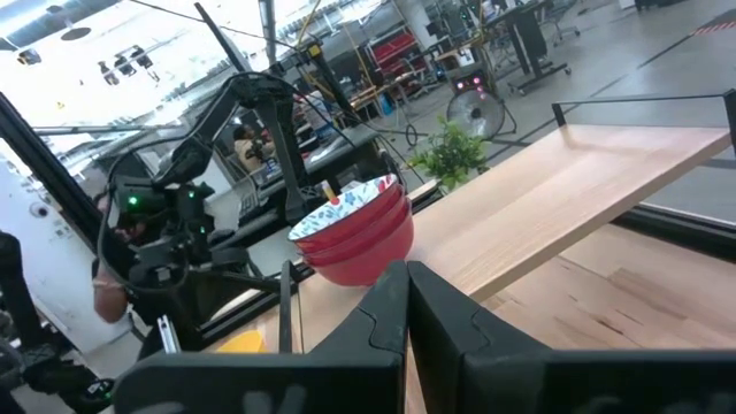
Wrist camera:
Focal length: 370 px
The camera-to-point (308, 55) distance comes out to 1.49 m.
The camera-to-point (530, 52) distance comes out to 3.63 m.
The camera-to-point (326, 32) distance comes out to 3.68 m.
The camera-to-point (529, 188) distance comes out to 0.38 m.
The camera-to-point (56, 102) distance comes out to 3.20 m.
